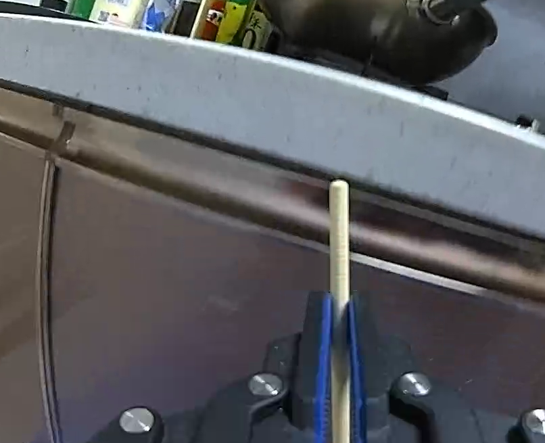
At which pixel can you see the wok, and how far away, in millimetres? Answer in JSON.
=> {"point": [367, 9], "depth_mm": 373}
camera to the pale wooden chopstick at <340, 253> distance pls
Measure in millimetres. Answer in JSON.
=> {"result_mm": 121}
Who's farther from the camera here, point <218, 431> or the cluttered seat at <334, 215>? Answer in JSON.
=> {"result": null}
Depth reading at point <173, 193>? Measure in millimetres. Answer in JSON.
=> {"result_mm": 212}
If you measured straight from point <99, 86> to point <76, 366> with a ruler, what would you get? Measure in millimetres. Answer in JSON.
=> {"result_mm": 187}
